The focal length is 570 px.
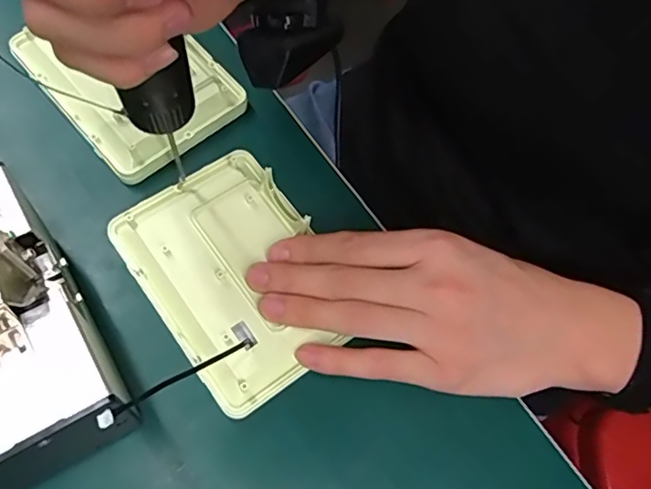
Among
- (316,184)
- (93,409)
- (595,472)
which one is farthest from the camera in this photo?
(595,472)

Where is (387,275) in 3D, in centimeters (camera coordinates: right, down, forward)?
(3.2, 1.6, 29.6)

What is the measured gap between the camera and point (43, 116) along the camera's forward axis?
0.35 metres

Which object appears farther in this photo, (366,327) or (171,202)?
(171,202)

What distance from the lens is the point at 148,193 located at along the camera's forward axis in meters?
0.35

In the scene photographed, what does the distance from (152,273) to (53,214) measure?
3.10 inches

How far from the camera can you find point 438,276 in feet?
0.96

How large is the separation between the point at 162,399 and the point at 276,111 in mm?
197

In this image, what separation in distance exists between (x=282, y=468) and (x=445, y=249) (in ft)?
0.46

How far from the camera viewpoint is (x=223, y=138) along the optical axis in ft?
1.22

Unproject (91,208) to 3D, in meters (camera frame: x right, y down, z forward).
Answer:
(-0.143, -0.022, 0.339)

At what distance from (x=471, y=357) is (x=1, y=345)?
0.22 metres

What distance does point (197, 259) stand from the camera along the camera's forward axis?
314 mm

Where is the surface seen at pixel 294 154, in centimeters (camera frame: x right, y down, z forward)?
(-2.1, -6.1, 38.1)

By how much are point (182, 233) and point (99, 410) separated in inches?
4.82

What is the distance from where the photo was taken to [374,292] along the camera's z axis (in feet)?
0.97

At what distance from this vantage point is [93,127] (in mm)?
343

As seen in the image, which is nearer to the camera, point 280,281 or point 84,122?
point 280,281

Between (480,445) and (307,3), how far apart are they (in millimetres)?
247

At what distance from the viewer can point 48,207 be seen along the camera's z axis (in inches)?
13.15

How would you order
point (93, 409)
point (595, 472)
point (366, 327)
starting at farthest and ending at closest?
point (595, 472), point (366, 327), point (93, 409)

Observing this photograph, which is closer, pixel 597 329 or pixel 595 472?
pixel 597 329

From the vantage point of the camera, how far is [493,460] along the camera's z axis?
30.2 centimetres
